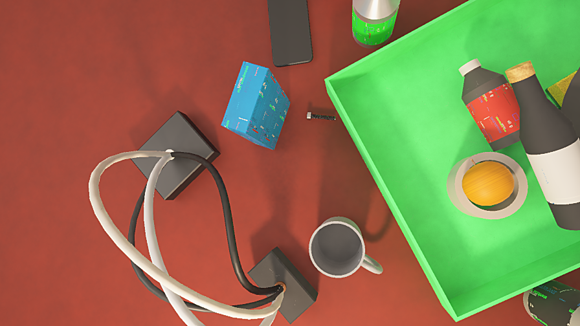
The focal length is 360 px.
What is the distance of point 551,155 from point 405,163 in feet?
0.652

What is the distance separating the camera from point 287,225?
0.623 meters

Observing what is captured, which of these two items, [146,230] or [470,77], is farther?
[470,77]

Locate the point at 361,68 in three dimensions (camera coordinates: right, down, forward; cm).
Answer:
(11.6, -15.4, 57.6)

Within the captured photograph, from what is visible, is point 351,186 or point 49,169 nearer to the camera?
point 351,186

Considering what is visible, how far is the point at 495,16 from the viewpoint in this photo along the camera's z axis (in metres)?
0.593

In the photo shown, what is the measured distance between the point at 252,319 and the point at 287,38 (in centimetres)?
50.3

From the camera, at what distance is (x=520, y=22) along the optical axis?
0.585 metres

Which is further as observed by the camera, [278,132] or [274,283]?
[278,132]

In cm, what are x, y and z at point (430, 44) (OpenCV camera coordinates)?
(24.0, -20.1, 60.6)

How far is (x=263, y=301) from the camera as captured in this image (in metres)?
0.478

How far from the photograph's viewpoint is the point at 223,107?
662 mm

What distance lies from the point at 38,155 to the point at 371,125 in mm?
659

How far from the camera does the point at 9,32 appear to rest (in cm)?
75.8

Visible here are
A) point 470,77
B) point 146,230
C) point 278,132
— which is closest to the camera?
point 146,230

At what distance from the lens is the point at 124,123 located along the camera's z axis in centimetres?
69.3

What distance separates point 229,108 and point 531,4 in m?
0.525

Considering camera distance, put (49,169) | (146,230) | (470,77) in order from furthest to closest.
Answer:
(49,169)
(470,77)
(146,230)

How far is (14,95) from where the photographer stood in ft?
2.434

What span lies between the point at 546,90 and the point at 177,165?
0.622m

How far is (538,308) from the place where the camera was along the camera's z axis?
0.505 m

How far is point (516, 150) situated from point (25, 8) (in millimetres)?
992

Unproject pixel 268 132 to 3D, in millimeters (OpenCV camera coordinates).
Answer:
(-34, -49, 565)
